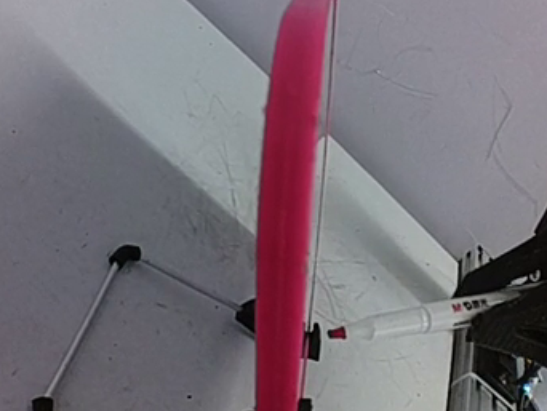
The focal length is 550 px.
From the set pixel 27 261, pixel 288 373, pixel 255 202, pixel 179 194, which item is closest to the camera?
pixel 288 373

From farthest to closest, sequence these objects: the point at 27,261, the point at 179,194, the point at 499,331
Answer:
the point at 179,194 → the point at 27,261 → the point at 499,331

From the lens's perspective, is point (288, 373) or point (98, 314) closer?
point (288, 373)

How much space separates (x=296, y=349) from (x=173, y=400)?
0.915 feet

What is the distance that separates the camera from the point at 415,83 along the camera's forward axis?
2.450ft

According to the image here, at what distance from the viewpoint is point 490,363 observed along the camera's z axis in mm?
598

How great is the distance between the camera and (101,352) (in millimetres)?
318

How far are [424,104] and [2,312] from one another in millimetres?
631

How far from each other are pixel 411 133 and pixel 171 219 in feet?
1.474

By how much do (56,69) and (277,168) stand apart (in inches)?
18.45

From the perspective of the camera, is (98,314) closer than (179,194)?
Yes

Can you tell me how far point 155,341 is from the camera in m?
0.351

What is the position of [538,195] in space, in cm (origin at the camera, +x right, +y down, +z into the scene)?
(39.1, -0.9, 74.1)

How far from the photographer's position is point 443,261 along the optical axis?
0.758 meters

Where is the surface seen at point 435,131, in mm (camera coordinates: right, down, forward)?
(235, -104, 759)

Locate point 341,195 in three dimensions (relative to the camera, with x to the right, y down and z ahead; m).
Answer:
(0.085, -0.012, 0.676)

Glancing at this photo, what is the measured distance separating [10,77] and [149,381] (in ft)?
0.916

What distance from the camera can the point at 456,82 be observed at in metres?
0.728

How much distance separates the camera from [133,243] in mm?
399

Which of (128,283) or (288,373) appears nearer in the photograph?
(288,373)

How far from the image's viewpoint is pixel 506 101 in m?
0.712

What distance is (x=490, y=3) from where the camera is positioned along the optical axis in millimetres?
675

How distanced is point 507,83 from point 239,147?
0.398 meters
